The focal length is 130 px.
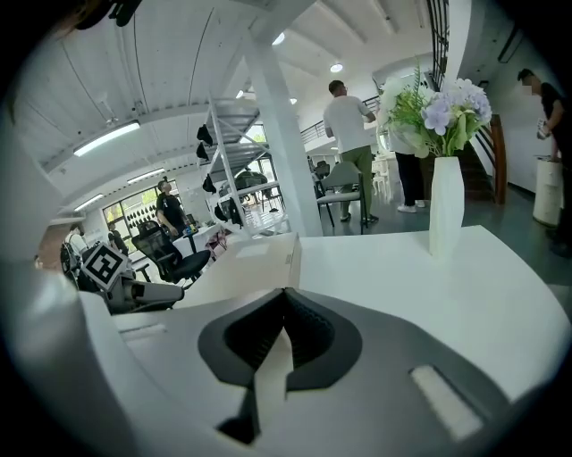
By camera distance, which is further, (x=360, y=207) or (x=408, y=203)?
(x=408, y=203)

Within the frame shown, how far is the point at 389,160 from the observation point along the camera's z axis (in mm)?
1865

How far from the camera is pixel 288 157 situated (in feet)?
3.502

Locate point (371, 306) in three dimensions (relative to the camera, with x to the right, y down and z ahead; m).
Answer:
(0.138, 0.136, 0.178)

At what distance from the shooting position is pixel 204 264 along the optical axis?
1.333 m

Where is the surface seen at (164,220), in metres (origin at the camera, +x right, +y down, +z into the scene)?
(-1.871, -0.050, 1.657)

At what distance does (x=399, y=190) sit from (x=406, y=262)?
294.2 cm

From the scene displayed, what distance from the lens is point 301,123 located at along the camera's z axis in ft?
19.548

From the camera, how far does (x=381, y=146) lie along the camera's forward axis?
223.4cm

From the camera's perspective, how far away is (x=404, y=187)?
1.358 meters

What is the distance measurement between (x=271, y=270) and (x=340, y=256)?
0.619ft

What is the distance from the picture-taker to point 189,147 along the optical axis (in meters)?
3.069

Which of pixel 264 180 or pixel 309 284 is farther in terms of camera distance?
pixel 264 180

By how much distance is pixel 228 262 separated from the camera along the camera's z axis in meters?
0.336

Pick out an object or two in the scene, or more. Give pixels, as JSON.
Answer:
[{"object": "tall white tapering vase", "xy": [445, 214]}]

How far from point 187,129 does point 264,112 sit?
2621 mm

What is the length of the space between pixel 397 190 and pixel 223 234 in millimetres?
3511

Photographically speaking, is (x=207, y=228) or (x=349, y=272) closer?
(x=349, y=272)
